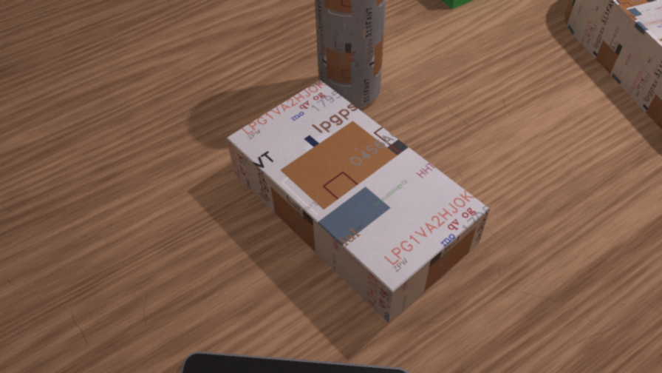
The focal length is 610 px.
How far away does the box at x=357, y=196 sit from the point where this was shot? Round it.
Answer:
approximately 16 inches
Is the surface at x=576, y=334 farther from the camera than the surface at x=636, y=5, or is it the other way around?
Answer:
the surface at x=636, y=5
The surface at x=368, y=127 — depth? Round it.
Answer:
approximately 17 inches
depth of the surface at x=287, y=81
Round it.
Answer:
approximately 21 inches
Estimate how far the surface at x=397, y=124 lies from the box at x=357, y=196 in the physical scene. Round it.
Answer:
approximately 5 inches
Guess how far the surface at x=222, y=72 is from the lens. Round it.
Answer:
approximately 22 inches
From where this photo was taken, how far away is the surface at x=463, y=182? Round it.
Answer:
approximately 18 inches
